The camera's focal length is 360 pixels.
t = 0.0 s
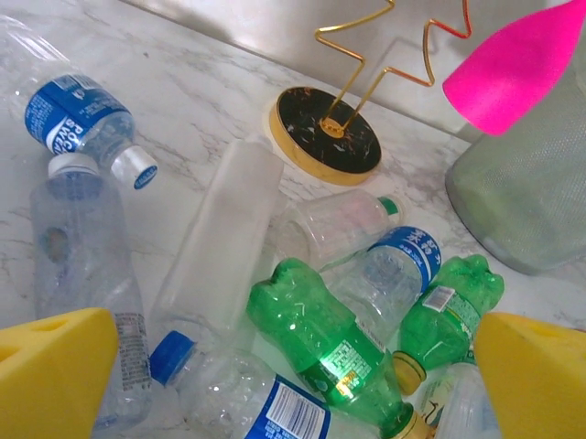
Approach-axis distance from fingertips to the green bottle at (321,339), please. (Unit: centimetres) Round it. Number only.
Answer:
10
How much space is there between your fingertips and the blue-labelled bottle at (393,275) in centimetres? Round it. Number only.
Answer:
23
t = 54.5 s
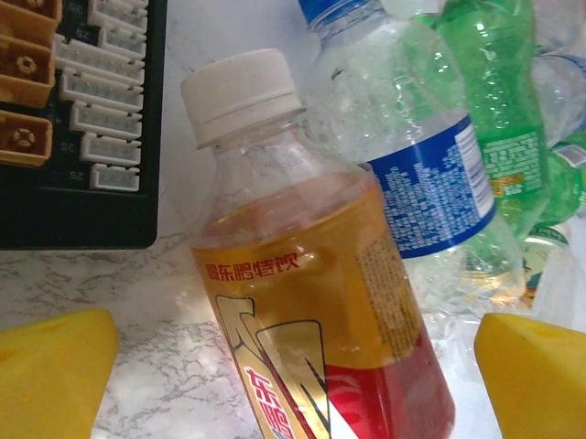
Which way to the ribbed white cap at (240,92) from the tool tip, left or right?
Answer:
left
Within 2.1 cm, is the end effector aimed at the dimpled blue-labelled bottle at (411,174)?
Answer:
No.
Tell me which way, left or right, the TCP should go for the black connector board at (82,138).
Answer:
left
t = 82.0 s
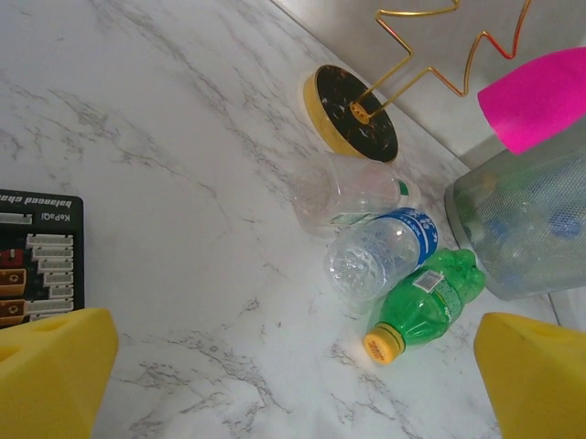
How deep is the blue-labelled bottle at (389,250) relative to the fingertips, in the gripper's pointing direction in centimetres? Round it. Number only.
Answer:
18
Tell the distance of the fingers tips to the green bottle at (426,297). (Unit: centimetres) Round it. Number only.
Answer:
26
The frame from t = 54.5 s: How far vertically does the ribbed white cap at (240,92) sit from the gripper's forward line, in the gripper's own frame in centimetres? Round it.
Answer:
up by 6
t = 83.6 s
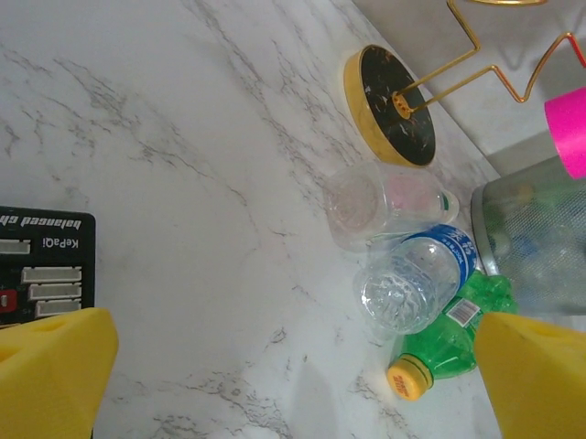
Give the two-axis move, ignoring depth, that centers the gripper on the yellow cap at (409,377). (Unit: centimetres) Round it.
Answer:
right by 9, down by 17
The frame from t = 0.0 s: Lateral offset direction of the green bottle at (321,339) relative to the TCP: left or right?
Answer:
right
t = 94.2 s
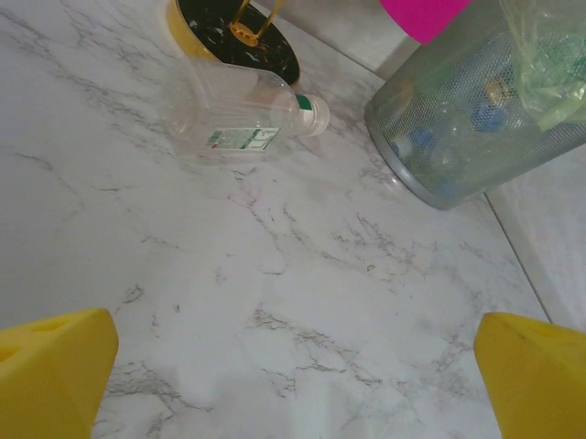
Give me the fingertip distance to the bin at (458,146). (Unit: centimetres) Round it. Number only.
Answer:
41
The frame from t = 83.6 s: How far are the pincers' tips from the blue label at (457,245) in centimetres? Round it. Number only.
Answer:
26
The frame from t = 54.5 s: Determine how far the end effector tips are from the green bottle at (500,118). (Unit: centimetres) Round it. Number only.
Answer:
14
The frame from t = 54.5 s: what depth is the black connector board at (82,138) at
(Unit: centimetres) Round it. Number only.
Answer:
8
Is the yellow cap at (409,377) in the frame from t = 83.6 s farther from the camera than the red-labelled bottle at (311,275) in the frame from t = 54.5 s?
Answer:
Yes.
